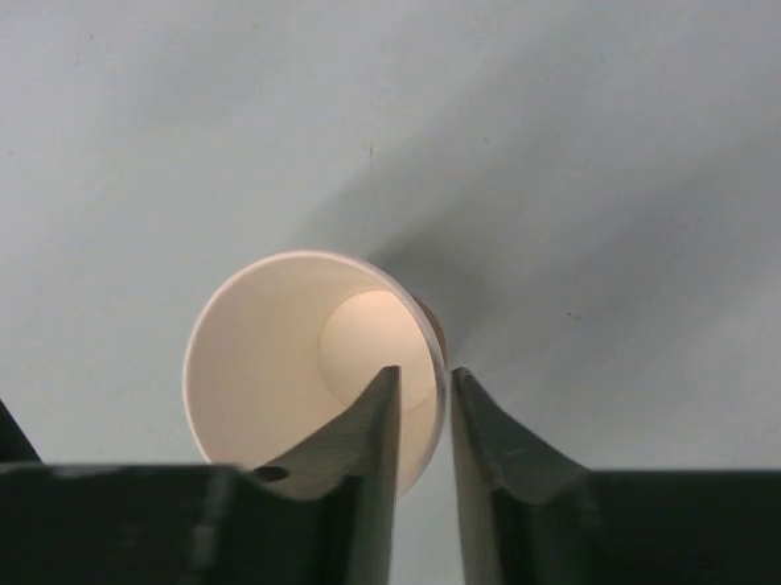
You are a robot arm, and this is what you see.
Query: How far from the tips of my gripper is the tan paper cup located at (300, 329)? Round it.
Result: around 9 cm
